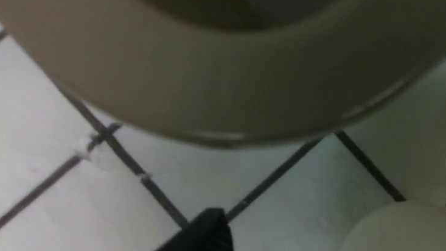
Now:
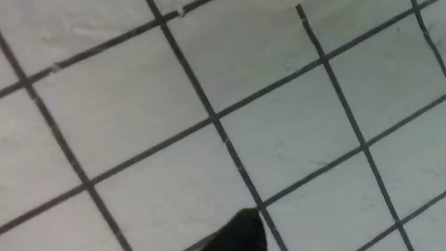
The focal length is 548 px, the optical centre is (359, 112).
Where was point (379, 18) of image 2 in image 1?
out of view
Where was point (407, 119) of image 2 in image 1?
out of view
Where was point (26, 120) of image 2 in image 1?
out of view
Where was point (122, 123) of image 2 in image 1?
out of view
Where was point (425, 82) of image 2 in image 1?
out of view
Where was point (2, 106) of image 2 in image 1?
out of view
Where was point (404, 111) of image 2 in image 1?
out of view
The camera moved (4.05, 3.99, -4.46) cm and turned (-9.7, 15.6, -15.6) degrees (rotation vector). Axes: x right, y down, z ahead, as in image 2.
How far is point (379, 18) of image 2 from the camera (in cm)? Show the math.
Same point in image 1: out of view, so can't triangulate
Estimated depth ≈ 22.9 cm
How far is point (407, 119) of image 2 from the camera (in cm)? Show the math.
Same point in image 1: out of view, so can't triangulate
Estimated depth ≈ 23.6 cm
